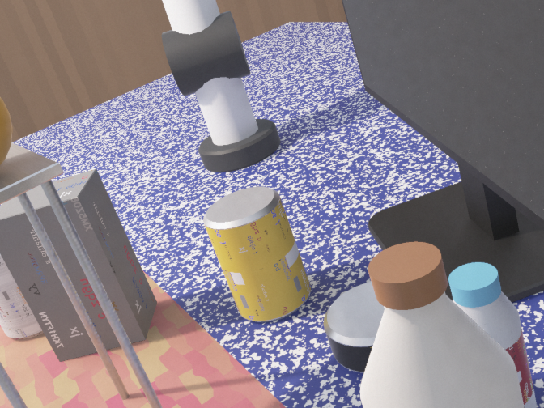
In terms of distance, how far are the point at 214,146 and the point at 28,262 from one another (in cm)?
44.8

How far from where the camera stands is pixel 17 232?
639 mm

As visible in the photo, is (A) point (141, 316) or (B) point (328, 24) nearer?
(A) point (141, 316)

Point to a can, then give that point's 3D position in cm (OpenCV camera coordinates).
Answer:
[257, 253], at (-1.3, 4.4, 61.5)

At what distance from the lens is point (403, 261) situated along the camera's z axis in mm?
280

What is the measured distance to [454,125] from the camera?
0.598m

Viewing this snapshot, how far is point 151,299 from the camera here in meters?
0.733

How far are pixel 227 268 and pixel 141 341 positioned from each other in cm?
13.1

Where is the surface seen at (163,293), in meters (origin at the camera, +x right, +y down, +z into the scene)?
(-0.119, 0.098, 0.763)

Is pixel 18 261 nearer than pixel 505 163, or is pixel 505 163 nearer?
pixel 505 163

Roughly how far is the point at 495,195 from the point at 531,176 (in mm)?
144

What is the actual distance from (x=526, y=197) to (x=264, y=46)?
1358 mm

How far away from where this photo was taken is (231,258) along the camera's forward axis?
0.622m

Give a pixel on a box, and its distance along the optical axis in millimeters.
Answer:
(102, 252), 646 millimeters

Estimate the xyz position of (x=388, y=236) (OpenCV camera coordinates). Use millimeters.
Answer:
(119, 33, 701)

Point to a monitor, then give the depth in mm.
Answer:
(520,133), 468 mm

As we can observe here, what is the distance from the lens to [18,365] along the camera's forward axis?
722 mm

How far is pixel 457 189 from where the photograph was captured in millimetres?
744

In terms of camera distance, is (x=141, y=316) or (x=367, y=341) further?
(x=141, y=316)

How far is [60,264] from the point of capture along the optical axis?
1.822 feet
